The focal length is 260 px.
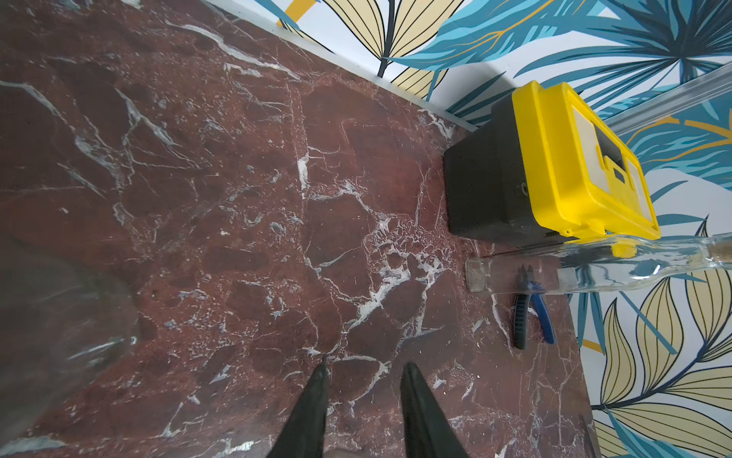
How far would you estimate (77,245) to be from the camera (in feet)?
0.598

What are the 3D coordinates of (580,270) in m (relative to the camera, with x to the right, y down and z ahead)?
(0.253, 0.047, 0.301)

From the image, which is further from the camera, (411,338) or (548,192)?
(411,338)

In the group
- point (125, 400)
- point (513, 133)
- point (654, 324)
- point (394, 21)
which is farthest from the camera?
point (654, 324)

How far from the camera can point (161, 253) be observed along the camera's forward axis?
207 millimetres

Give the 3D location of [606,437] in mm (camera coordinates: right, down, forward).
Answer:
(530, 431, 562)

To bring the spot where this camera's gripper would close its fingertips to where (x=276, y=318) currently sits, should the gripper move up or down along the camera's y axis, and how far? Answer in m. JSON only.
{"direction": "down", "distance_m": 0.030}

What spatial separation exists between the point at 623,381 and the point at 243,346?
0.762 m

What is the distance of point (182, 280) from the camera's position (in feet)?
0.693

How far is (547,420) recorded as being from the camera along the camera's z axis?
45.2 centimetres

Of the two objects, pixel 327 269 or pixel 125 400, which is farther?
pixel 327 269

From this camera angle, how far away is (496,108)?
0.350 m

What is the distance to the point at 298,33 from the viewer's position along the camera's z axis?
0.352m

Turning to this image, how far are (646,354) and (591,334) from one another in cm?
8.8

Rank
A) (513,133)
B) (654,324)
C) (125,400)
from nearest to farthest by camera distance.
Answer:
(125,400) < (513,133) < (654,324)

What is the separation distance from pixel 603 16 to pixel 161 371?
0.649m

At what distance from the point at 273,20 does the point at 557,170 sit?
38.8 cm

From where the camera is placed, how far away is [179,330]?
20.3 centimetres

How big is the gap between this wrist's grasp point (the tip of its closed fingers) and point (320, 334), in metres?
0.183

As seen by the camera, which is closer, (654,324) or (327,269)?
(327,269)

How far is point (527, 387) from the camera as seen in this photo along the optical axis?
17.30 inches

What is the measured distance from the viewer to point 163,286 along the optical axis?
0.668 feet

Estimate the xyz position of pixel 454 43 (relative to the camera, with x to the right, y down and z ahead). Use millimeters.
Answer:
(135, -260, 386)

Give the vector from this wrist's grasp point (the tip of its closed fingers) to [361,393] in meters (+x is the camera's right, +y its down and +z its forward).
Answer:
(-0.004, 0.115, 0.179)

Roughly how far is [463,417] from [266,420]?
265 mm

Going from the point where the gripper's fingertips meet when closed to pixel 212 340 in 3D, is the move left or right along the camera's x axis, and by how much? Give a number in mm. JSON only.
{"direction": "left", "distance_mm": 128}

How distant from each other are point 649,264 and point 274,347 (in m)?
0.374
